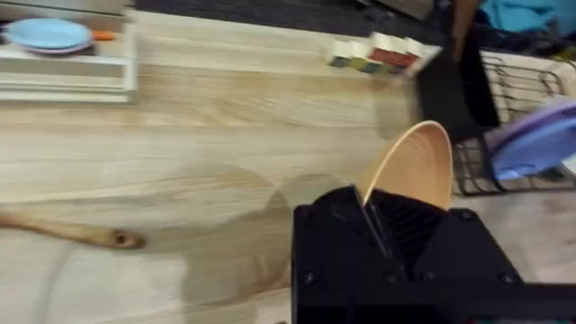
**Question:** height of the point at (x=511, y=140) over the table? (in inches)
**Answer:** Approximately 3.9 inches

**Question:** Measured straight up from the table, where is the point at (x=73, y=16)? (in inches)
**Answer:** Approximately 1.3 inches

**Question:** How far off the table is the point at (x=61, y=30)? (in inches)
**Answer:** Approximately 1.6 inches

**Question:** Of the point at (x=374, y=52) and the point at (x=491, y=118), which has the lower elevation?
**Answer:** The point at (x=374, y=52)

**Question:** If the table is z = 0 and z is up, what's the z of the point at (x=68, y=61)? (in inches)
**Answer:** Approximately 1.5 inches

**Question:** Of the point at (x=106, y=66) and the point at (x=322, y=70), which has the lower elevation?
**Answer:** The point at (x=322, y=70)

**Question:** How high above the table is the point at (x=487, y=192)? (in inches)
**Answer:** Approximately 0.0 inches

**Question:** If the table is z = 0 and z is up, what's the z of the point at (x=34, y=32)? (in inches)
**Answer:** Approximately 1.9 inches

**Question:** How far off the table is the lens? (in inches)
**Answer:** Approximately 17.1 inches

